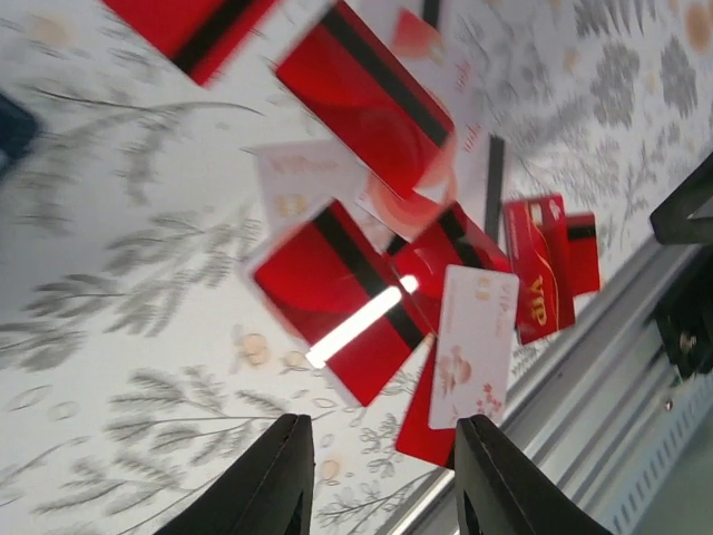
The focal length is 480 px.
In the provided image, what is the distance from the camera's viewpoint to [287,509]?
7.6cm

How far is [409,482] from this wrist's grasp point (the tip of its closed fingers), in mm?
167

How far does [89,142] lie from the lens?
0.568ft

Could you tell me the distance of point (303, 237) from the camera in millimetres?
213

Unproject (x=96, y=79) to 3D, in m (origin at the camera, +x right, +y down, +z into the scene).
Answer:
(-0.092, -0.067, 0.174)

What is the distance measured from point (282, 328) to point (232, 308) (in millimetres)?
23

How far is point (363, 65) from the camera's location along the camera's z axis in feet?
0.746

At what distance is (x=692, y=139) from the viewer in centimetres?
38.8

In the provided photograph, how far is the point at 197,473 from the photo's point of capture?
0.627 ft

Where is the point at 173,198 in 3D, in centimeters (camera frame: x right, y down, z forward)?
(-7.0, -2.6, 18.7)

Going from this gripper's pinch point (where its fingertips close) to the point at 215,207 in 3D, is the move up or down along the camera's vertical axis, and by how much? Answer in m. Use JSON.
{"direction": "up", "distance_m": 0.058}

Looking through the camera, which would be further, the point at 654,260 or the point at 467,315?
the point at 654,260

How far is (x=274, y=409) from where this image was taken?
0.679 ft

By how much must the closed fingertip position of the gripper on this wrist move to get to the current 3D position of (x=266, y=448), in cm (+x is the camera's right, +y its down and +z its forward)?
(-2.0, -0.6, -1.9)

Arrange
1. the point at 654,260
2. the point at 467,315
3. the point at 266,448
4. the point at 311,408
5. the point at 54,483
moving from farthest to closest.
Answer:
1. the point at 654,260
2. the point at 467,315
3. the point at 311,408
4. the point at 54,483
5. the point at 266,448

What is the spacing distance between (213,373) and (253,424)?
0.028m

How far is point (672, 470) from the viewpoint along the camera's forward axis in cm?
36.1

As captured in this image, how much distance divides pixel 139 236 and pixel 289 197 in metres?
0.061

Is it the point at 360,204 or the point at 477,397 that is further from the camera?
the point at 477,397

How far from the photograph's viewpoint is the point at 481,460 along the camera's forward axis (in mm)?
71

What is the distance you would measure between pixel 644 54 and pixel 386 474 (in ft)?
1.149

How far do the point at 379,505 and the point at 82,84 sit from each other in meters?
0.219

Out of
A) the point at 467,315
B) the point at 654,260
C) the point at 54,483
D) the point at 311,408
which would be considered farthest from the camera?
the point at 654,260

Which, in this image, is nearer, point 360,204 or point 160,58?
point 160,58

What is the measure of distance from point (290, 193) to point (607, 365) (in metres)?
0.252

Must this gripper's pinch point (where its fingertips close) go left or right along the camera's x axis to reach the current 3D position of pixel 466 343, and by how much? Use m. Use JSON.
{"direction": "right", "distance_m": 0.053}

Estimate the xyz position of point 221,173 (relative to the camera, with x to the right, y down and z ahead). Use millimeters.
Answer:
(-54, -38, 196)
